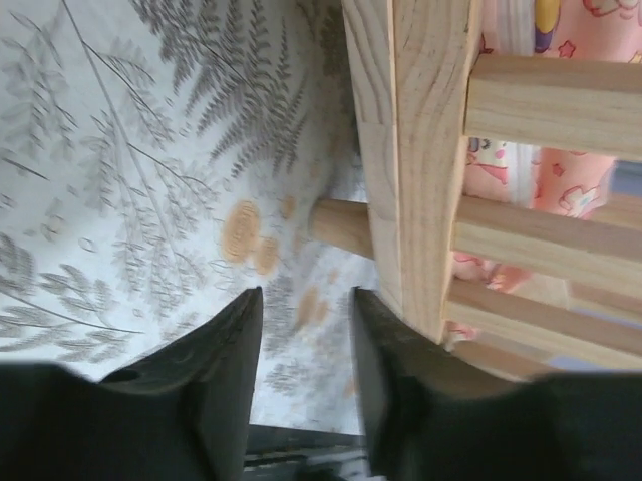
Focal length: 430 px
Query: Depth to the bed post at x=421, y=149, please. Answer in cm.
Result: Roughly 17 centimetres
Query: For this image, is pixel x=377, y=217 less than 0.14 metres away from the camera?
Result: No
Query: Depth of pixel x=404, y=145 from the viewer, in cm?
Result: Roughly 17 centimetres
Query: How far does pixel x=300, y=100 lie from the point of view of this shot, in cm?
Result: Roughly 29 centimetres
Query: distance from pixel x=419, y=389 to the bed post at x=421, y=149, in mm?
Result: Roughly 126 millimetres
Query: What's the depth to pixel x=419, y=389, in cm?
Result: Roughly 6 centimetres
